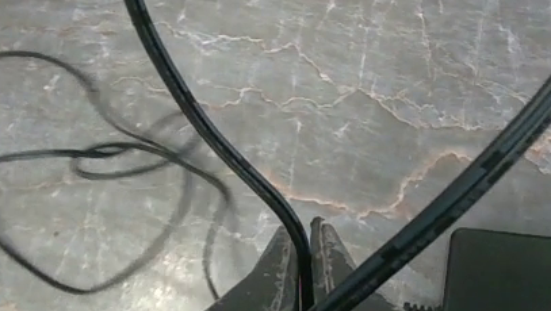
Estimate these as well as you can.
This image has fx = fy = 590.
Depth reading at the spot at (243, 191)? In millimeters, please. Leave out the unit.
280
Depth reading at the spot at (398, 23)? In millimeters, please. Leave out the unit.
278
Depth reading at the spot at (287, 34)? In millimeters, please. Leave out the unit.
291
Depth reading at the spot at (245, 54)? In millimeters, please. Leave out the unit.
294
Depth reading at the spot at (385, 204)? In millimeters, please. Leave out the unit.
263
